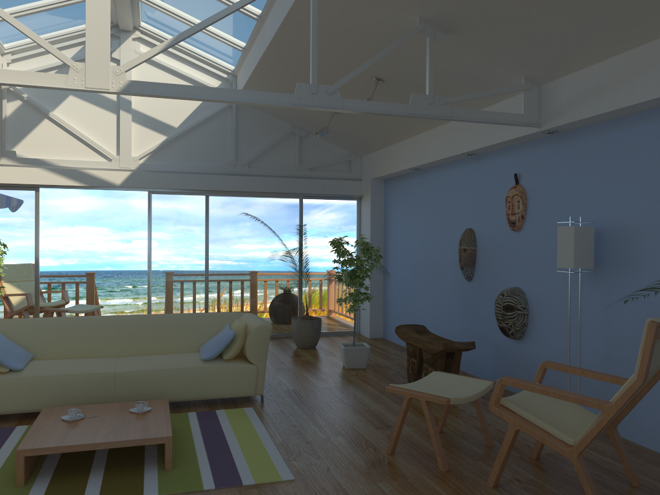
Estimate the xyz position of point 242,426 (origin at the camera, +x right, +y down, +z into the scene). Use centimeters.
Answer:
(-62, 127, 405)

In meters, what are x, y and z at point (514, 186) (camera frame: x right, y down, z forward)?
(1.62, -0.54, 5.03)

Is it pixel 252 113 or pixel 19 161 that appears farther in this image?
pixel 252 113

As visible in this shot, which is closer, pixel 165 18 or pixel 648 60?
pixel 648 60

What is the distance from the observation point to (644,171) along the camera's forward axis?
12.3 feet

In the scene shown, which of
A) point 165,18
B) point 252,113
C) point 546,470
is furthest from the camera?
point 252,113

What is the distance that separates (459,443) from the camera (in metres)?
3.78

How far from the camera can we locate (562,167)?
449 cm

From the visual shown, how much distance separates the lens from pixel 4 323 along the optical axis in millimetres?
4779

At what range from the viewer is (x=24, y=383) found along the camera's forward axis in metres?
4.13

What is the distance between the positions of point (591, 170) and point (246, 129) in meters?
4.81

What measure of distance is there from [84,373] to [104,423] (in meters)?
0.92

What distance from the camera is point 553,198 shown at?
15.1 feet

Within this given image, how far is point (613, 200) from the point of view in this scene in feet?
13.1

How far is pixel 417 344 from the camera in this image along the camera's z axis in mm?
5221

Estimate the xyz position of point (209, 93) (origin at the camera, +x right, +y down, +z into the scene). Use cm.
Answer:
(-78, -100, 369)

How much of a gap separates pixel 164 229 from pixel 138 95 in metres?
4.06

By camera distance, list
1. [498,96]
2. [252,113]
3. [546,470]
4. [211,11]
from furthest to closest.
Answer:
[252,113] > [211,11] > [498,96] > [546,470]

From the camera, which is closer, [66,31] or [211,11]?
[211,11]

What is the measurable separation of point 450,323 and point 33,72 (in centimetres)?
453

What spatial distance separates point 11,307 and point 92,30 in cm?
472

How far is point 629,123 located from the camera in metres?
3.87

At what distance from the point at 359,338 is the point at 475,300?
8.29 ft
